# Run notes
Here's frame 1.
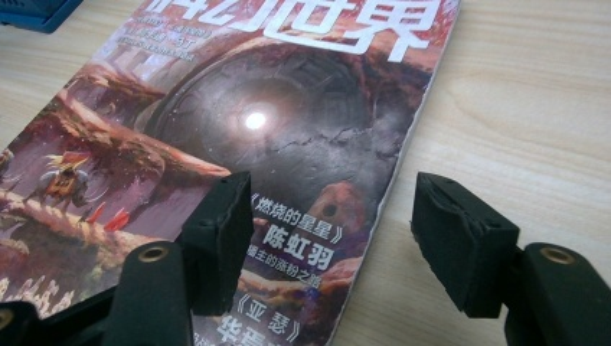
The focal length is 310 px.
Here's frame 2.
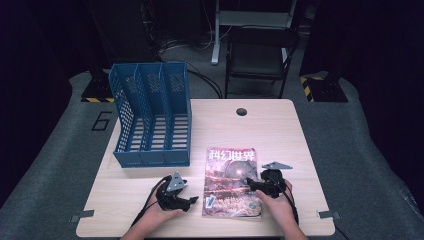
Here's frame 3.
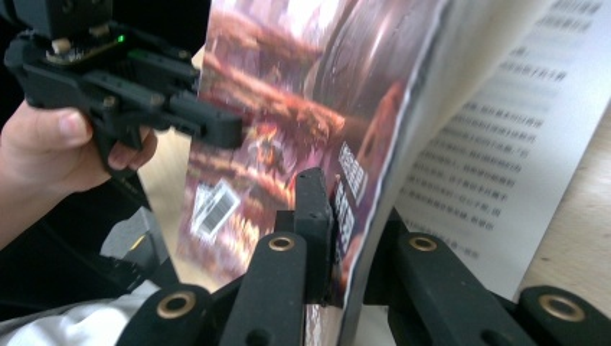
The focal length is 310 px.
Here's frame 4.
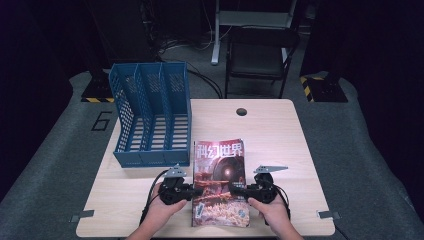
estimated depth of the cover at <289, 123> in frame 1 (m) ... 0.14
